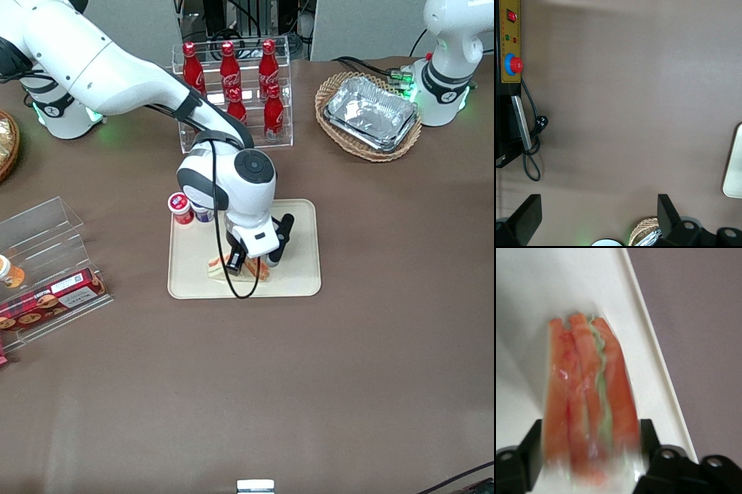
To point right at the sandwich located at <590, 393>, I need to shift 0.2 cm to the left and 2.6 cm up.
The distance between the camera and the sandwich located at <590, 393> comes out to 14.0 cm.
